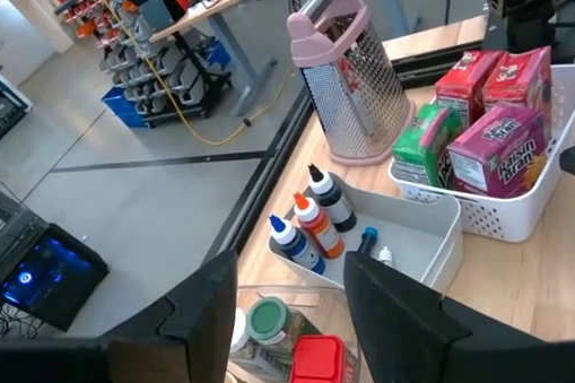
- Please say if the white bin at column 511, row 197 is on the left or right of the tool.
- right
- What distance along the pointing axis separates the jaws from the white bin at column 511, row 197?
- around 250 mm
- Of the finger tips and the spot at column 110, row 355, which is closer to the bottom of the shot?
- the spot at column 110, row 355
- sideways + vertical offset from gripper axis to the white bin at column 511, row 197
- right: 242 mm and down: 60 mm
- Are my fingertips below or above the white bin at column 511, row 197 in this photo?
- below
